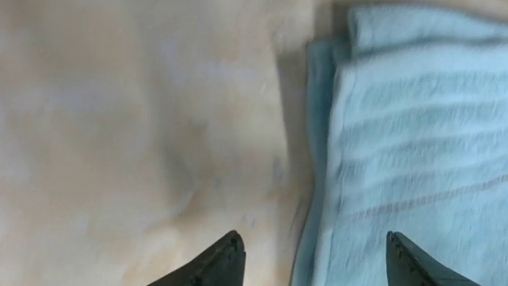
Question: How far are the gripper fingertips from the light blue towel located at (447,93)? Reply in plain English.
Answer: About 8.9 cm from the light blue towel.

